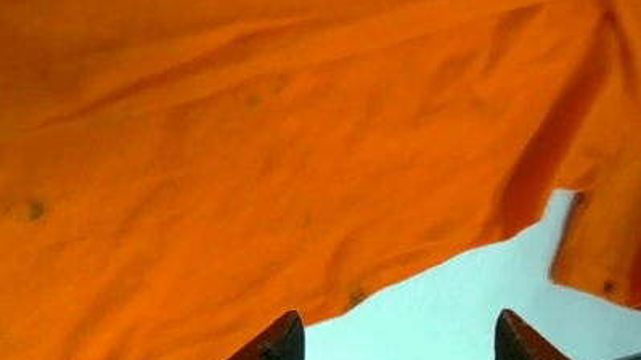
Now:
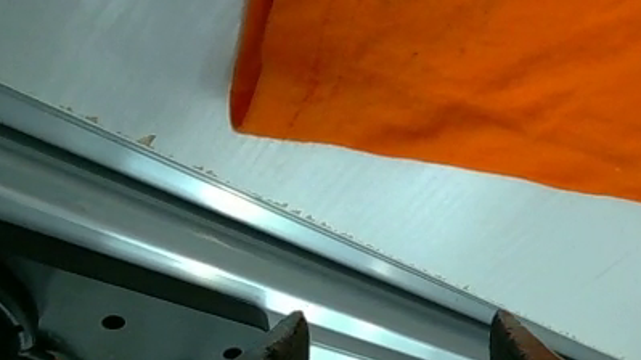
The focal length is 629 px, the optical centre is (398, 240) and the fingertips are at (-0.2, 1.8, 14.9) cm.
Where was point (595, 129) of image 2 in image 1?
[184, 327]
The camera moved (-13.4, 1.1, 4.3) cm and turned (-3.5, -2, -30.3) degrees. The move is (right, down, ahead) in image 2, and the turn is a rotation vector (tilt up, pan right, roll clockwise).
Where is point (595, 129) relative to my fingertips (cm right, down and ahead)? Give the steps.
Same point in image 1: (184, 327)
Lens distortion: small
With the camera's turn undone = (184, 327) rotated by (3.5, 2, 30.3) degrees = (203, 177)
Parallax in x = 203 - 595 = -392 px
Pixels from centre = 203 - 398 = -195 px
Depth = (focal length * move right - pixels from centre * move ahead) / parallax = (629 * (-13.4) - (-195) * 4.3) / (-392) = (-8428.6 - (-838.5)) / (-392) = -7590.1 / (-392) = 19.4 cm
Right of the camera = (x - centre x) * depth / focal length = (595 - 398) * 19.4 / 629 = 6.1 cm
Down from the camera = (y - centre y) * depth / focal length = (129 - 240) * 19.4 / 629 = -3.4 cm
Offset = (right, down, depth) - fingertips = (6.1, -3.4, 19.4) - (-0.2, 1.8, 14.9) = (6.3, -5.2, 4.5) cm
Between the fingers? no
